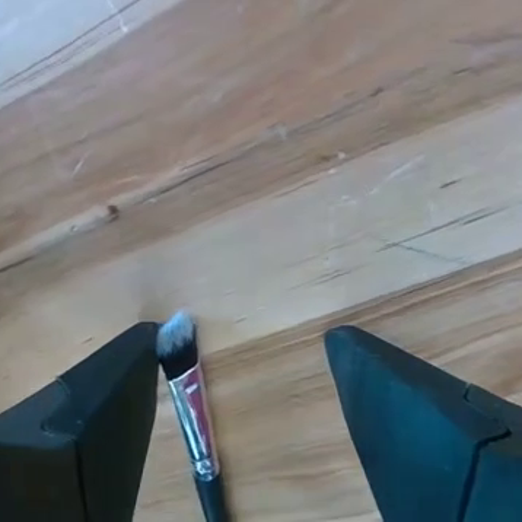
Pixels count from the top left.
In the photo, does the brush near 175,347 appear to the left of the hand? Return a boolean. true
